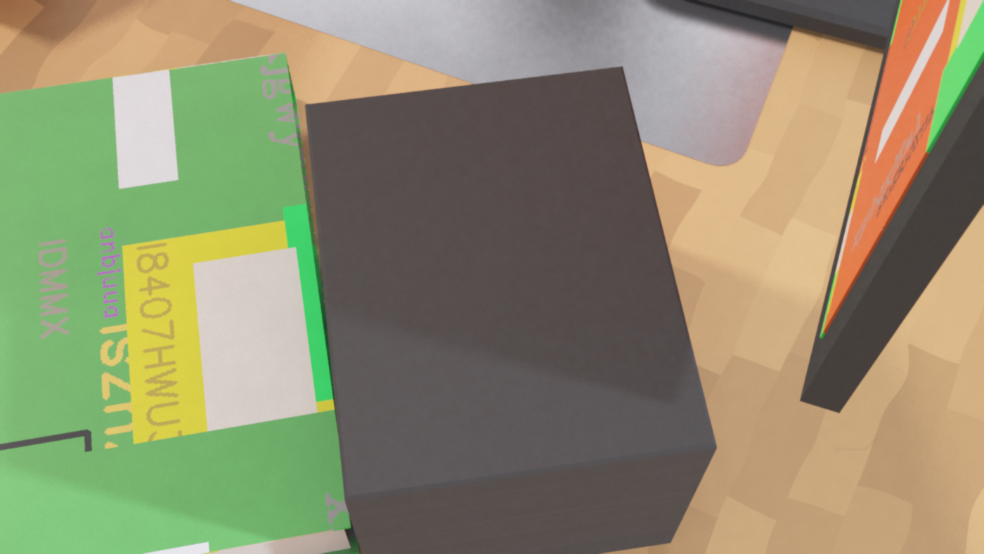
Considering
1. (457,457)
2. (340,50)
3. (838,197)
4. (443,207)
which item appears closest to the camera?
(457,457)

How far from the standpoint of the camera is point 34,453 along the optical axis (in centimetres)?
31.2

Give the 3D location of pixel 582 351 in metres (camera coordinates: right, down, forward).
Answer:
(0.020, 0.016, 0.271)

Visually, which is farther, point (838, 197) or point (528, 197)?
point (838, 197)

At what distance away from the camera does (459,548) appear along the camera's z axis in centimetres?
30.0

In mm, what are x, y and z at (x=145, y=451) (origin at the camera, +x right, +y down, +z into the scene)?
(-87, 44, 313)

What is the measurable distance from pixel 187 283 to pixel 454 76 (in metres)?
0.11

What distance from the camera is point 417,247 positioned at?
282mm

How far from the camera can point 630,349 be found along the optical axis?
271mm

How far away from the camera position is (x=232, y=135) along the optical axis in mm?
357

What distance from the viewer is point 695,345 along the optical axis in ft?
1.16

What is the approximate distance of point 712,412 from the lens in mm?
344

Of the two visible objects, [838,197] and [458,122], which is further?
[838,197]

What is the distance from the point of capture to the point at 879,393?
1.139 ft

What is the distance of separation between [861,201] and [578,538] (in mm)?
116

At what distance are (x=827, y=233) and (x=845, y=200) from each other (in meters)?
0.01

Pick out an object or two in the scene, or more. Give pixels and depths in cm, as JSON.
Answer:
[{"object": "box", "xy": [504, 320], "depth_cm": 27.4}]

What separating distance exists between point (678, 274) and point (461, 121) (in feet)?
0.32
